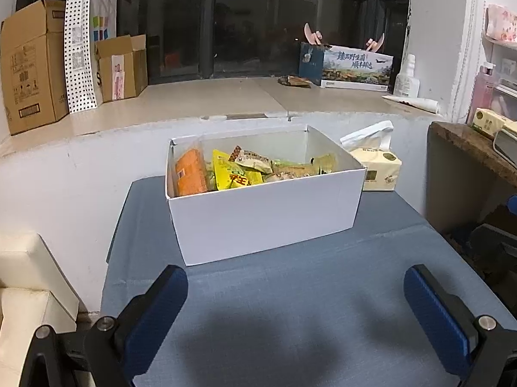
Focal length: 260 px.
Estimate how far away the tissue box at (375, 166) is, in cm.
56.4
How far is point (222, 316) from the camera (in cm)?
28.6
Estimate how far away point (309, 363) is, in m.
0.245
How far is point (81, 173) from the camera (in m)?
0.464
